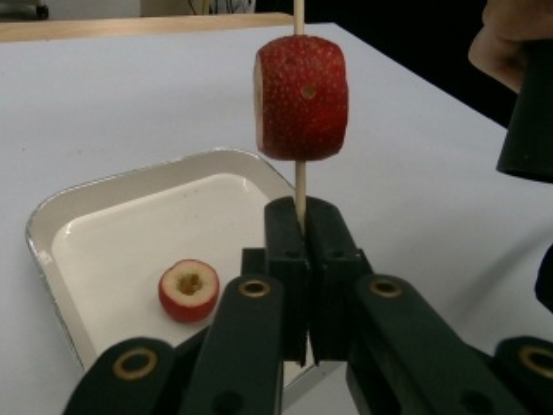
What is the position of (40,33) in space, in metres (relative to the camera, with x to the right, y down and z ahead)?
(-0.255, -0.188, 0.391)

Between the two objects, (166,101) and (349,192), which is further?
(166,101)

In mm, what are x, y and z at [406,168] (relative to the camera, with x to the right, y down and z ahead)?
(113, -34, 333)

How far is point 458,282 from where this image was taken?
249 millimetres

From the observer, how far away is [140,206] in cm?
22.8

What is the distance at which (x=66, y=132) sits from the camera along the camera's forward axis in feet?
0.865

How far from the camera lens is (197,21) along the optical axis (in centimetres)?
47.8

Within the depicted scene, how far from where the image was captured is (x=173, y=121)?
0.303 meters

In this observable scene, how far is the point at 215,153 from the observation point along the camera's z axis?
258mm

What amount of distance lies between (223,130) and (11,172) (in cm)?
15.4

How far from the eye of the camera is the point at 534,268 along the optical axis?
0.277m

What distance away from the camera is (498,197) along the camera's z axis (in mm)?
332

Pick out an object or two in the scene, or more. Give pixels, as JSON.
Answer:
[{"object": "thin wooden skewer", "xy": [299, 184]}]

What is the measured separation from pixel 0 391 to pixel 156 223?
0.108 m

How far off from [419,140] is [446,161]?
1.35 inches

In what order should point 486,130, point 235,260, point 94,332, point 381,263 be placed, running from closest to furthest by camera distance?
point 94,332, point 235,260, point 381,263, point 486,130

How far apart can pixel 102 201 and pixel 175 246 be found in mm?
52

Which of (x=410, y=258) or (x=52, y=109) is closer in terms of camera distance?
(x=410, y=258)
